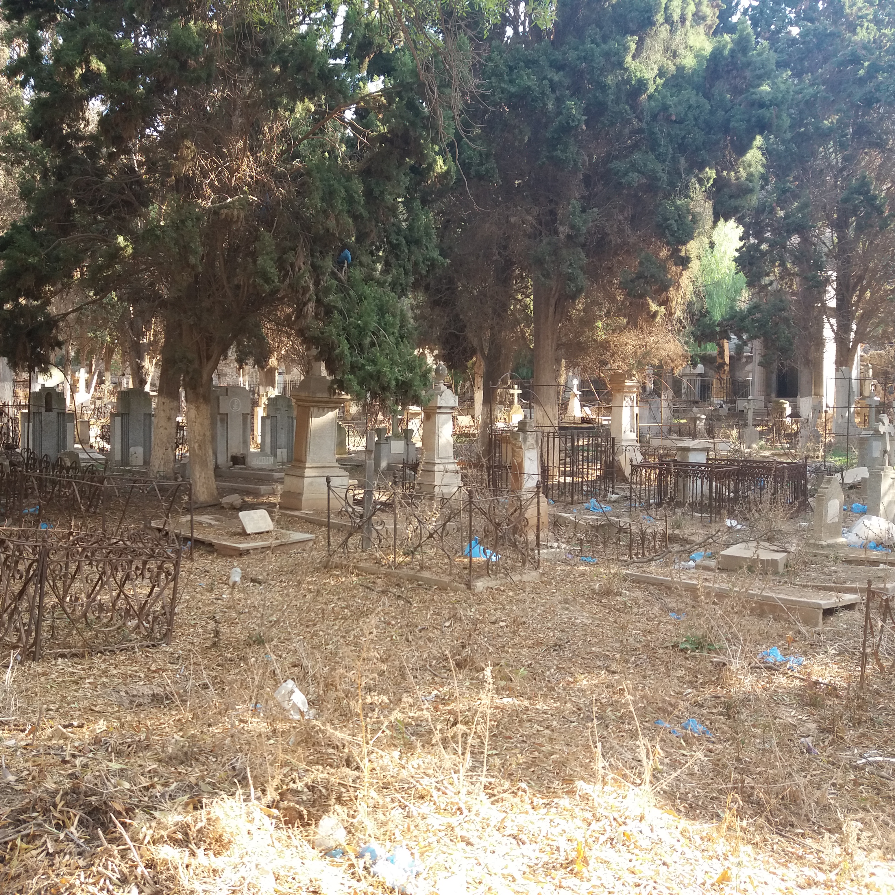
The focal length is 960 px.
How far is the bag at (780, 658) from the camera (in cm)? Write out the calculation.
Edge pixels: (760, 652), (804, 662)
True size ≈ 26.9 cm
Size in the image = √((804 − 760)² + (662 − 652)²) = 45 px
Distance = focal length × true size ÷ size in the image = 960 × 26.9 ÷ 45 = 573.9 cm
